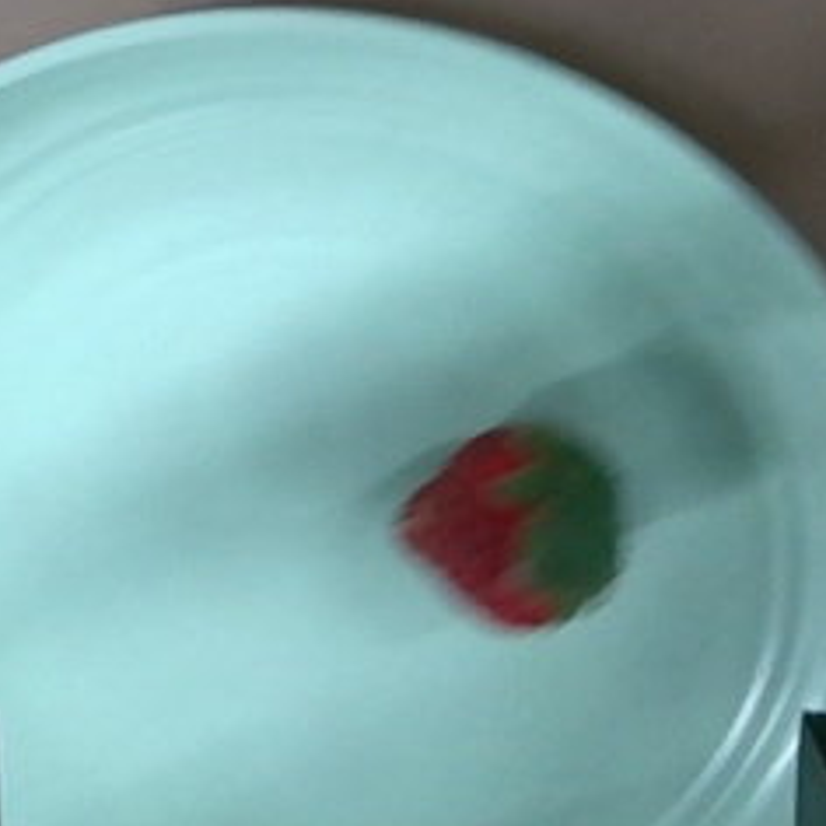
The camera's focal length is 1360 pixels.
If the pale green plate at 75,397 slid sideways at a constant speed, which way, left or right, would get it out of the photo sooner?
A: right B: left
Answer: B
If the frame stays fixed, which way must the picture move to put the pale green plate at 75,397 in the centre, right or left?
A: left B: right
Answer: B
